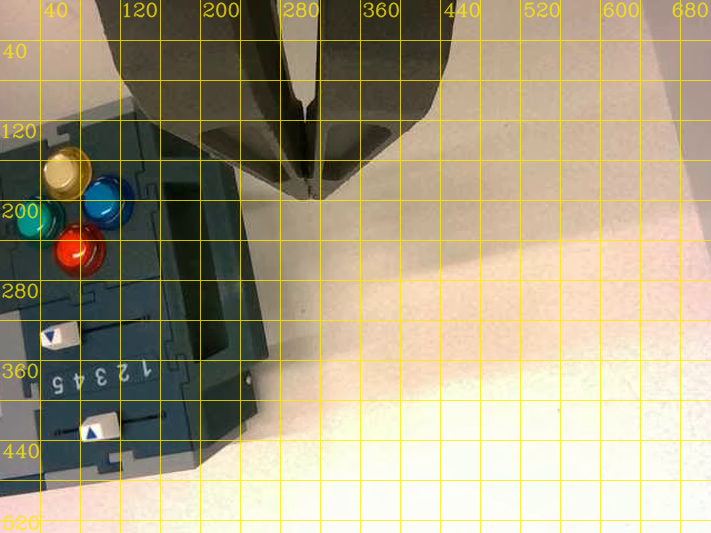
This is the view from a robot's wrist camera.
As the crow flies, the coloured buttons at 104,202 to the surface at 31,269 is 2.7 inches.
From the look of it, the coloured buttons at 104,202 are 10.7 inches from the camera.
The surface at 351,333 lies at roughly 13.6 inches from the camera.
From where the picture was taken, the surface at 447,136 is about 13.4 inches away.
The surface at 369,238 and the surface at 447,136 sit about 3.6 inches from each other.
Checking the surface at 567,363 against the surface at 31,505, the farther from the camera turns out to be the surface at 31,505.
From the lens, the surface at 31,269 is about 11.3 inches away.
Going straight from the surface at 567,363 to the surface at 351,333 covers 5.8 inches.
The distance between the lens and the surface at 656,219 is 12.5 inches.
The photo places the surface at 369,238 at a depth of 13.6 inches.
